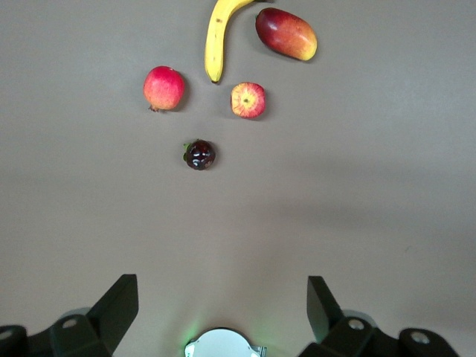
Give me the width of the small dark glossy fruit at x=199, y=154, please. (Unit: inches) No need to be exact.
Best guess: 2 in.
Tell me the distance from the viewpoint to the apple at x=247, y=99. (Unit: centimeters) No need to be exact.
It's 52 cm away.
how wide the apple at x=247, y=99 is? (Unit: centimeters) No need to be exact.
Approximately 6 cm.
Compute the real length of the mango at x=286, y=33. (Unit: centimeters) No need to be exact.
Somewhere around 12 cm.
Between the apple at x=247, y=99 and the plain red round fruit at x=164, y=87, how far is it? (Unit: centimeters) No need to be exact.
It comes to 15 cm.
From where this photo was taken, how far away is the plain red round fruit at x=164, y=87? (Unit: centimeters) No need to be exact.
It's about 52 cm away.
